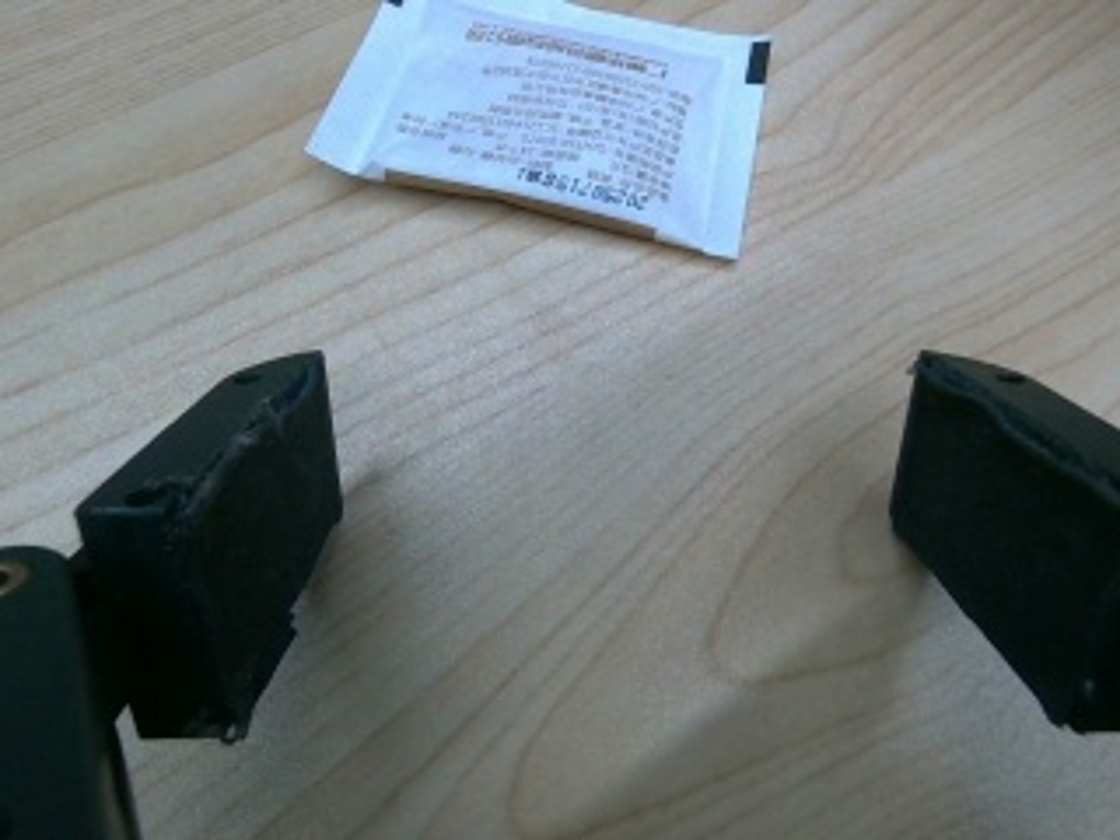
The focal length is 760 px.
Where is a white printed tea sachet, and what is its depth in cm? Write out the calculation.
Pixel: (544, 113)
Endpoints: (343, 76), (754, 149)
Apparent size = √((754 − 343)² + (149 − 76)²) = 417 px
True size ≈ 7.0 cm
Depth = focal length × true size ÷ apparent size = 760 × 7.0 ÷ 417 = 12.8 cm
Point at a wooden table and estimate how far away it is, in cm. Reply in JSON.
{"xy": [89, 211], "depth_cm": 11.8}
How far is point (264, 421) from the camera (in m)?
0.071
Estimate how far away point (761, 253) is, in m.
0.117
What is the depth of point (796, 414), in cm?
10.6
